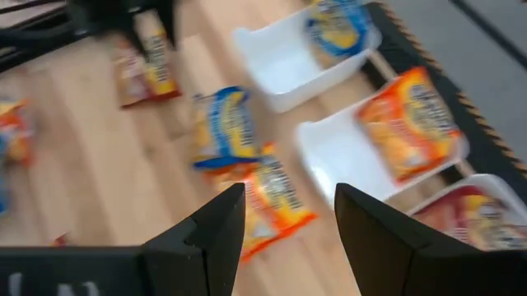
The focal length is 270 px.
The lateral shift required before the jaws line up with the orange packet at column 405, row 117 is 18.3 cm to the right.
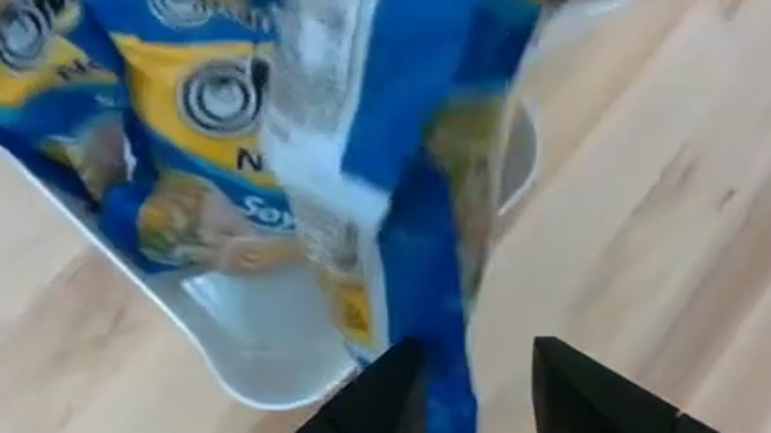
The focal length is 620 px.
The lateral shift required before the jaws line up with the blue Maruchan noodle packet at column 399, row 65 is 1.4 cm to the left.
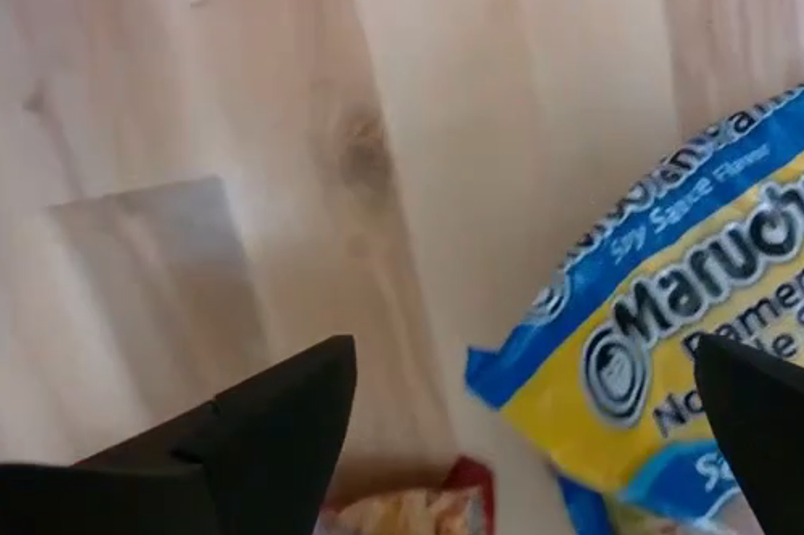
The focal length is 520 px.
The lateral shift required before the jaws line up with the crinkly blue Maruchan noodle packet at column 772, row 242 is 6.5 cm to the right.
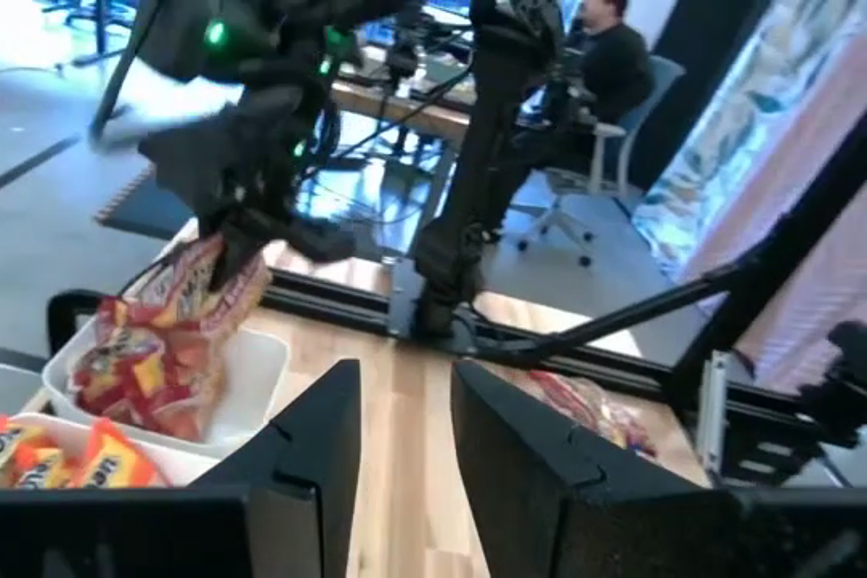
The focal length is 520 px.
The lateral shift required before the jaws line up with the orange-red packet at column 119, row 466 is 18.7 cm to the left.
